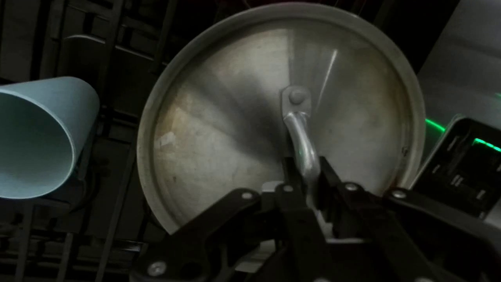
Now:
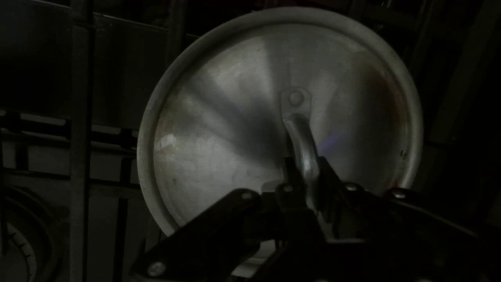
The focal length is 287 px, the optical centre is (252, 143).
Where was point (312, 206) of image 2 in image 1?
on the gripper
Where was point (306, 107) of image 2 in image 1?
moved
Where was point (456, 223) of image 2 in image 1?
on the gripper
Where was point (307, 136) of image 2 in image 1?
moved
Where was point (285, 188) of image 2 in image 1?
on the gripper
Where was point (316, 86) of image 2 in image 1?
moved
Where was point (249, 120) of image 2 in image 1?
moved
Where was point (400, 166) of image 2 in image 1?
moved
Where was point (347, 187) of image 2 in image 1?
on the gripper
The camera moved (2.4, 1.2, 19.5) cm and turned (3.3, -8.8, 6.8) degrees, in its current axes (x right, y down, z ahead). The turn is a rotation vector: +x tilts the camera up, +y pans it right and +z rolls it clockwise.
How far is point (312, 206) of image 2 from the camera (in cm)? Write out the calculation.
In image 1: it moves with the camera, so can't triangulate
Estimated depth ≈ 14.8 cm
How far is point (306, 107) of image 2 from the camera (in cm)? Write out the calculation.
In image 1: it moved, so can't triangulate
Estimated depth ≈ 18.0 cm
